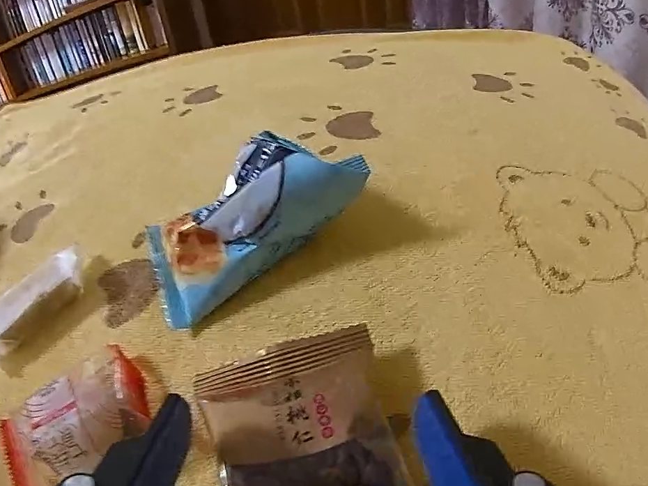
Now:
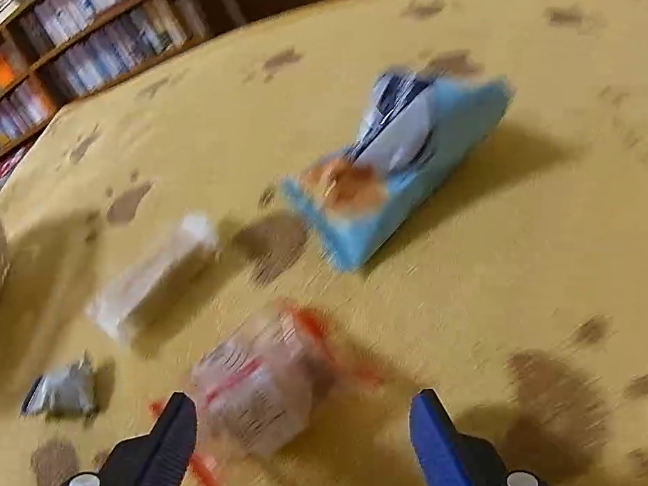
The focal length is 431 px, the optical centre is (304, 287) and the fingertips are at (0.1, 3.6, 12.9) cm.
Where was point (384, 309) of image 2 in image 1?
[202, 370]
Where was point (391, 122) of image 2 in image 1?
[243, 188]
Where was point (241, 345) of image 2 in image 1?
[69, 385]
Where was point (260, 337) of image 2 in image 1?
[89, 379]
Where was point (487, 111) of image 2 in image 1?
[341, 187]
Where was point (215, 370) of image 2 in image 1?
[44, 403]
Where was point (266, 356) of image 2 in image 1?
[80, 400]
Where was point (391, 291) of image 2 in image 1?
[212, 353]
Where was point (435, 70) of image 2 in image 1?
[329, 131]
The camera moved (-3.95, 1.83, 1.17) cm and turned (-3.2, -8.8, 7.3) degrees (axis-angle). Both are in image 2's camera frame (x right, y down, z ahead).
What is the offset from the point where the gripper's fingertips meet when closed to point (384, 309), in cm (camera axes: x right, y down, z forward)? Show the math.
In image 1: (202, 370)
Lens distortion: small
Without the rotation = (202, 370) rotated by (3.2, 8.8, -7.3) degrees = (280, 351)
Disparity in x = 280 - 384 = -104 px
Pixels from centre = 280 - 304 = -24 px
Depth = (focal length × move right - pixels from centre × move ahead) / disparity = (431 × (-3.95) - (-24) × 1.17) / (-104) = (-1702.45 - (-28.08)) / (-104) = -1674.37 / (-104) = 16.1 cm
Right of the camera = (x - centre x) × depth / focal length = (384 - 304) × 16.1 / 431 = 3.0 cm
Down from the camera = (y - centre y) × depth / focal length = (309 - 287) × 16.1 / 431 = 0.8 cm
From the fingertips = (right, down, depth) - fingertips = (3.0, 0.8, 16.1) - (0.1, 3.6, 12.9) = (2.9, -2.8, 3.2) cm
Between the fingers? no
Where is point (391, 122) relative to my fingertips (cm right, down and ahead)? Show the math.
In image 1: (243, 188)
Lens distortion: too large to triangulate
Estimated depth ≈ 15.9 cm
Right of the camera ≈ 3.4 cm
Down from the camera ≈ -6.5 cm
From the fingertips = (right, down, depth) - fingertips = (3.4, -6.5, 15.9) - (0.1, 3.6, 12.9) = (3.3, -10.1, 3.0) cm
Between the fingers? no
